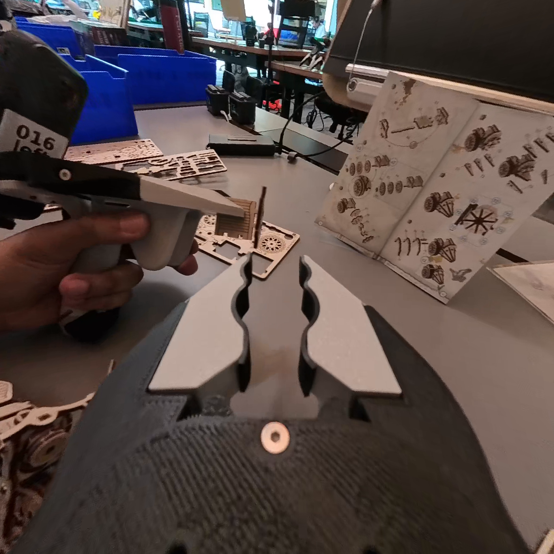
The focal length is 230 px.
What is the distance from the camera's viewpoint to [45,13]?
1.452 meters

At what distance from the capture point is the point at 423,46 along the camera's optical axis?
239 mm

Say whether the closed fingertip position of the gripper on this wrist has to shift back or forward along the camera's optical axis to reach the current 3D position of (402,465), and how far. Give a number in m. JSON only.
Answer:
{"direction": "back", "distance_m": 0.107}

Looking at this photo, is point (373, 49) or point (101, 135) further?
point (101, 135)

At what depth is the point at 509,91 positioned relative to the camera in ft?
0.672

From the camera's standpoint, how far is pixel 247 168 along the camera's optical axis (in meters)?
0.429

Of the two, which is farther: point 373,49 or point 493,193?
point 373,49

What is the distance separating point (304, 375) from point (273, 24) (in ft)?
7.757

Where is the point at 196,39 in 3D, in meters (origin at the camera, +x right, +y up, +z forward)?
(-0.818, 2.421, 2.365)

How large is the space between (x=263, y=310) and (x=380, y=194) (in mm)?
182

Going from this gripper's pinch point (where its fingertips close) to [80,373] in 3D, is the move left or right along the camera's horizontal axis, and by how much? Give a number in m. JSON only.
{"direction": "left", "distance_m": 0.139}

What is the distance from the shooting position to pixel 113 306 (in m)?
0.175

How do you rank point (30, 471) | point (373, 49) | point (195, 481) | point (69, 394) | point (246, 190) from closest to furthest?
point (195, 481) → point (30, 471) → point (69, 394) → point (373, 49) → point (246, 190)

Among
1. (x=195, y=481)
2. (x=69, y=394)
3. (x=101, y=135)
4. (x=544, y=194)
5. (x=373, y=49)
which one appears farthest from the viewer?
(x=101, y=135)

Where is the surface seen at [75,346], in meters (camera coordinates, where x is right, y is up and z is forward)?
(-0.154, -0.053, 0.178)

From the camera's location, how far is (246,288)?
10.5 cm

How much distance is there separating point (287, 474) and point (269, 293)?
18.7cm

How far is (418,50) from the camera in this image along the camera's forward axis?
24.2cm

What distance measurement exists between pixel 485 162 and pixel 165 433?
0.977 ft

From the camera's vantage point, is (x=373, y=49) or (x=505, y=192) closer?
(x=505, y=192)

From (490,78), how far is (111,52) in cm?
96.8

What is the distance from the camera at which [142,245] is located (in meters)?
0.155

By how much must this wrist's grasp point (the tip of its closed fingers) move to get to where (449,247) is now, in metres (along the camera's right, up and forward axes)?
(0.173, 0.015, 0.080)

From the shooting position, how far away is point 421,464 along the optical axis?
0.046 metres

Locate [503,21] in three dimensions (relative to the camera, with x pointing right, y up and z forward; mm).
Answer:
(196, 221, 202)

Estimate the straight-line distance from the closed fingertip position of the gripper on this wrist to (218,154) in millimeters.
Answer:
397

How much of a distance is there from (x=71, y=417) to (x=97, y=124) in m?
0.532
